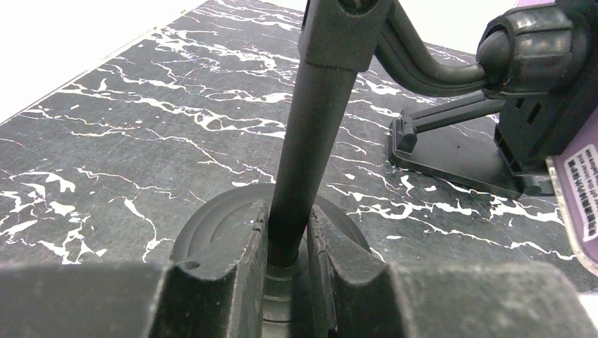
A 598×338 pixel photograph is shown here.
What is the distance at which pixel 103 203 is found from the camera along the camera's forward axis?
0.185 meters

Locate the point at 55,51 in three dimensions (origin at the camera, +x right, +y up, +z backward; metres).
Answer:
(-0.216, 0.109, -0.273)

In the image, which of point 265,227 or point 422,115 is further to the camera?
point 422,115

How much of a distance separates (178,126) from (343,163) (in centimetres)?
14.0

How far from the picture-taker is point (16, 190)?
0.181 m

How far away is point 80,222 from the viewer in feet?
0.570

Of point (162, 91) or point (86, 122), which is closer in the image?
point (86, 122)

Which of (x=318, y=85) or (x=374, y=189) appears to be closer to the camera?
(x=318, y=85)

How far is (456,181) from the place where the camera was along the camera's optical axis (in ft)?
0.847

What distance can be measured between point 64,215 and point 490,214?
29.5 cm

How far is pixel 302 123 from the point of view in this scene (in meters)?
0.088

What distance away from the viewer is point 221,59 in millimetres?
353

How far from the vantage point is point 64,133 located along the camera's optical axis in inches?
8.79

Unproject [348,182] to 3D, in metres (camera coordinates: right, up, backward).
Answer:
(0.043, -0.008, -0.237)

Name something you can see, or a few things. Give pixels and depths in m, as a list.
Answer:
- phone stand (311,127): 0.087 m

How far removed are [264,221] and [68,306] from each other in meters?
0.095

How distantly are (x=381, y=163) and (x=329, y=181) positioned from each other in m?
0.057

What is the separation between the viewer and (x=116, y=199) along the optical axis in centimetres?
18.9
